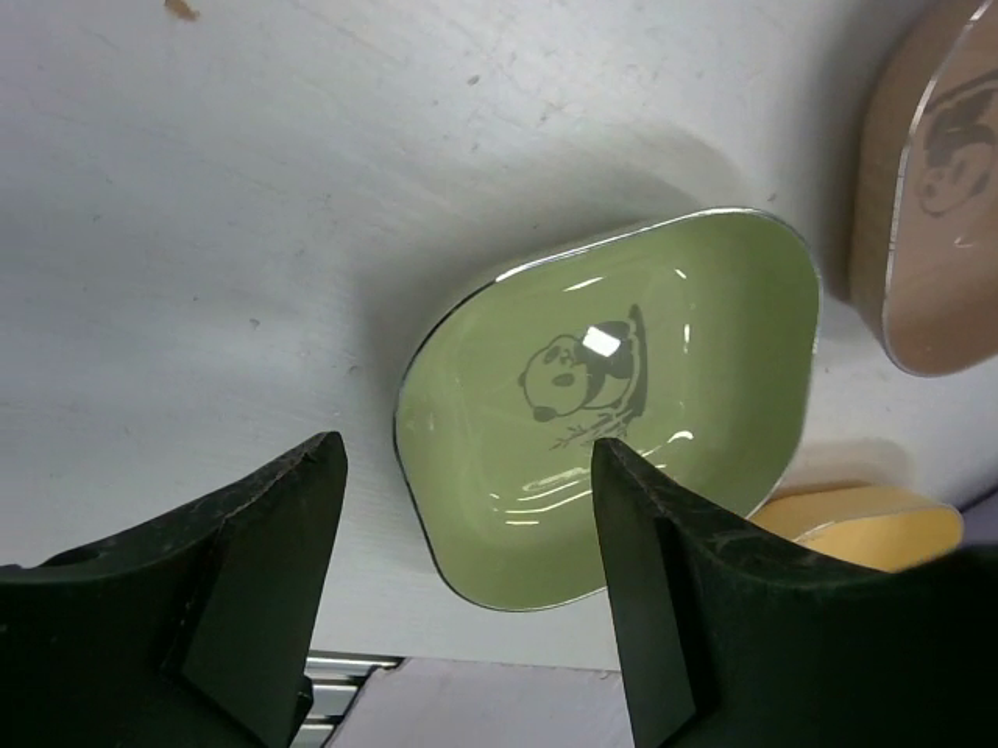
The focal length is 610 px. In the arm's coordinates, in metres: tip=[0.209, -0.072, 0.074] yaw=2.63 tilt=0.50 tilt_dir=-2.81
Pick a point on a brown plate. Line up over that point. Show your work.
Brown plate: at (936, 203)
Where the gripper would land: (413, 352)
Offset right in the picture ≈ 0.205 m
Offset up in the picture ≈ 0.031 m
Picture right, in the arm's axes = (cos(yaw), sin(yaw)) = (cos(2.63), sin(2.63)) = (-0.872, 0.490)
Picture up, in the arm's axes = (-sin(yaw), cos(yaw)) = (-0.490, -0.872)
Move = offset right × picture right + offset up × picture up = 0.205 × (-0.872, 0.490) + 0.031 × (-0.490, -0.872) = (-0.194, 0.073) m
Goal = tip + move = (0.209, -0.072) + (-0.194, 0.073) = (0.015, 0.001) m
Distance to move = √((-0.194)² + 0.073²) = 0.207 m
Lined up before moving (within 0.02 m)? 0.207 ≥ 0.02, so no
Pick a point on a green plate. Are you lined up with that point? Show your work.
Green plate: at (624, 405)
Where the gripper would land: (413, 352)
Offset right in the picture ≈ 0.082 m
Offset up in the picture ≈ -0.040 m
Picture right, in the arm's axes = (cos(yaw), sin(yaw)) = (cos(2.63), sin(2.63)) = (-0.872, 0.490)
Picture up, in the arm's axes = (-sin(yaw), cos(yaw)) = (-0.490, -0.872)
Move = offset right × picture right + offset up × picture up = 0.082 × (-0.872, 0.490) + (-0.040) × (-0.490, -0.872) = (-0.052, 0.075) m
Goal = tip + move = (0.209, -0.072) + (-0.052, 0.075) = (0.157, 0.003) m
Distance to move = √((-0.052)² + 0.075²) = 0.091 m
Lined up (within 0.02 m)? 0.091 ≥ 0.02, so no
